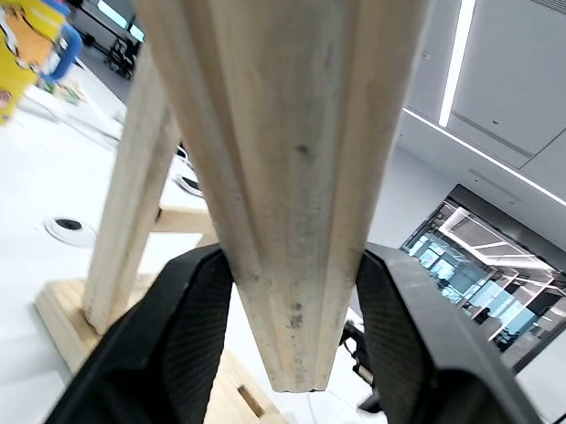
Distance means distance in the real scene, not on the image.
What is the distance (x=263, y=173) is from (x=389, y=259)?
0.041 m

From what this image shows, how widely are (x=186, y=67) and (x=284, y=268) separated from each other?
0.055m

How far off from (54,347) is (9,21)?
0.447 m

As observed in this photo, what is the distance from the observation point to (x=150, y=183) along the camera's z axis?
188mm

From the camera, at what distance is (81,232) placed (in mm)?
356

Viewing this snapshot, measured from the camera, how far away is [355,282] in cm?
9.1

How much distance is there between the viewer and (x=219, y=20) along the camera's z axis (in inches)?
1.76

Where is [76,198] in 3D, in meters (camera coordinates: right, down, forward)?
(-0.301, -0.019, 0.415)

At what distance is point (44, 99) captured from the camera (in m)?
0.588

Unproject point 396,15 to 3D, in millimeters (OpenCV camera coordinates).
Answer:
(17, -30, 44)

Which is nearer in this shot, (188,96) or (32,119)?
(188,96)

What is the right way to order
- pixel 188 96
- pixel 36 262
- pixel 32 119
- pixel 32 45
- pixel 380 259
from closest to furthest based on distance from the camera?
1. pixel 188 96
2. pixel 380 259
3. pixel 36 262
4. pixel 32 45
5. pixel 32 119

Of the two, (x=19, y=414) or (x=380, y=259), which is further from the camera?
(x=19, y=414)

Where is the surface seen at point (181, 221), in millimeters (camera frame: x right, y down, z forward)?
(-91, 9, 250)

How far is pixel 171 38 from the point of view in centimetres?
4.7

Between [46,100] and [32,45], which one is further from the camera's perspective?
[46,100]

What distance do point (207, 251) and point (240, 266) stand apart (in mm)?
11

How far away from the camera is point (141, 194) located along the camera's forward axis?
0.616 feet

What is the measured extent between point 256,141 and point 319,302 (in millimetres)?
61

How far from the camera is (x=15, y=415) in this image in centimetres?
16.8

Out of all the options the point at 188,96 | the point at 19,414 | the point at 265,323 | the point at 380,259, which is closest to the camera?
the point at 188,96

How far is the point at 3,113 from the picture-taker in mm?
442

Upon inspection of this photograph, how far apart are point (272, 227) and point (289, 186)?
0.044ft
